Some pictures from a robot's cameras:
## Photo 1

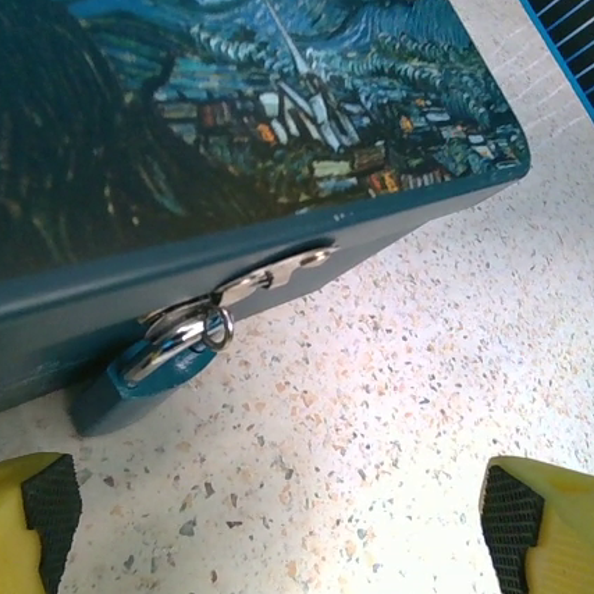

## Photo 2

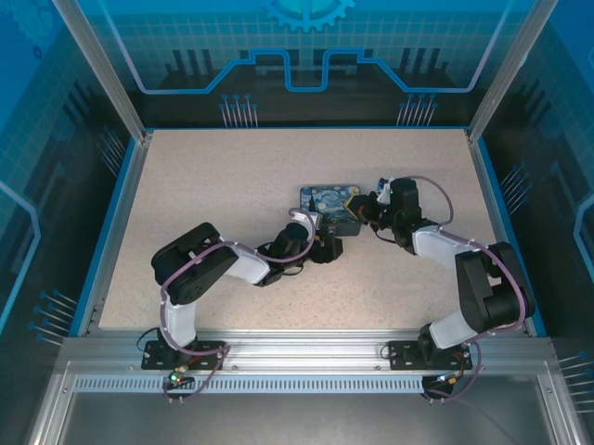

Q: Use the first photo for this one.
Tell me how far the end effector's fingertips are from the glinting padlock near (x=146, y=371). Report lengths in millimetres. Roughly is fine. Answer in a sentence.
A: The Euclidean distance from the gripper fingertips to the glinting padlock near (x=146, y=371) is 29 millimeters.
